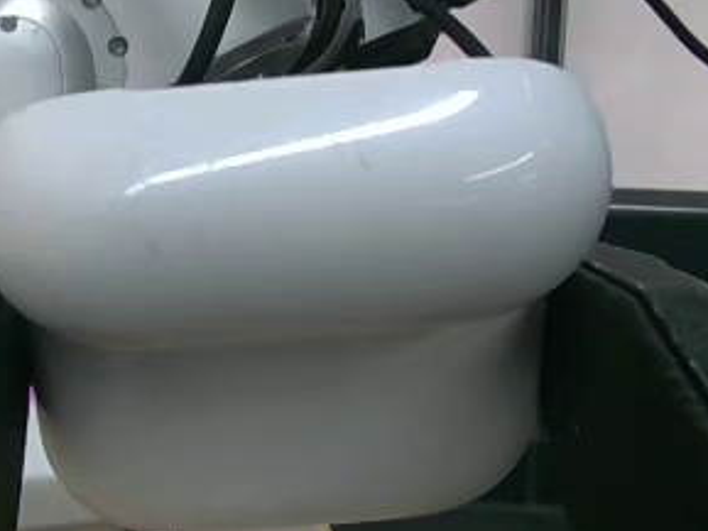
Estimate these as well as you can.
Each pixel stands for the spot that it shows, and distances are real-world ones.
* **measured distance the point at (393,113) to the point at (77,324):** 3 centimetres.
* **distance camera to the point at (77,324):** 8 centimetres.
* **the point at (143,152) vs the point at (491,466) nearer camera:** The point at (143,152).
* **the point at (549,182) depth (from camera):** 8 centimetres.
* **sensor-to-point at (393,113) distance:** 8 centimetres.
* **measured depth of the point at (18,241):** 7 centimetres.
